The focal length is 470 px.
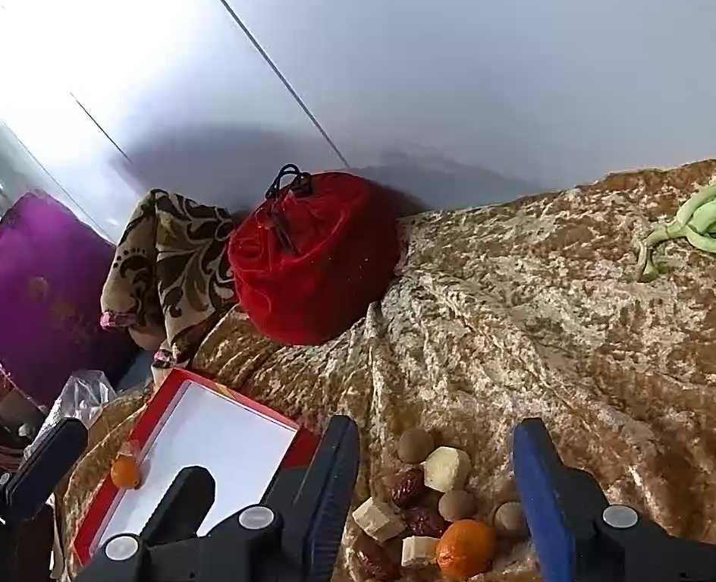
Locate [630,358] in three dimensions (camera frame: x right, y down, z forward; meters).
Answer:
(0.158, 0.039, 0.238)

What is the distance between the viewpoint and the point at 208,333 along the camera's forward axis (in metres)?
0.536

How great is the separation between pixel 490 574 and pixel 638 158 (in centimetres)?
31.8

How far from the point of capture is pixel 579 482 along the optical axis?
3.28 inches

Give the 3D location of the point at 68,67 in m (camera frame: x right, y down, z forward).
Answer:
(-0.434, -0.321, 0.528)

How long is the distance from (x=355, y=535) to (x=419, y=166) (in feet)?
1.064

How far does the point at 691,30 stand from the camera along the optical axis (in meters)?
0.210

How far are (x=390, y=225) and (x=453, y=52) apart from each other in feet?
0.560

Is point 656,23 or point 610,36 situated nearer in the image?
point 656,23

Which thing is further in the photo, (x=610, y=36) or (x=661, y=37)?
(x=610, y=36)

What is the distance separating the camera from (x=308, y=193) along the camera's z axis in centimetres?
44.3

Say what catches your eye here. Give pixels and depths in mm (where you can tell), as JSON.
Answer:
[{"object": "patterned cloth", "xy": [169, 265], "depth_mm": 541}, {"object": "orange", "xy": [124, 471], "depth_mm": 447}, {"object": "tray", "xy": [287, 427]}, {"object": "red velvet pouch", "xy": [313, 262], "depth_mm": 388}]

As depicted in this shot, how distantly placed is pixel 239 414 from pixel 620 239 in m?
0.368

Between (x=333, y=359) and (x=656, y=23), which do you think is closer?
(x=656, y=23)

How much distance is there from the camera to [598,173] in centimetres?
34.1

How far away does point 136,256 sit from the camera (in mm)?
538

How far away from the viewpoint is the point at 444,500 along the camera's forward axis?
0.254 meters

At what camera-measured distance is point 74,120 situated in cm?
63.8
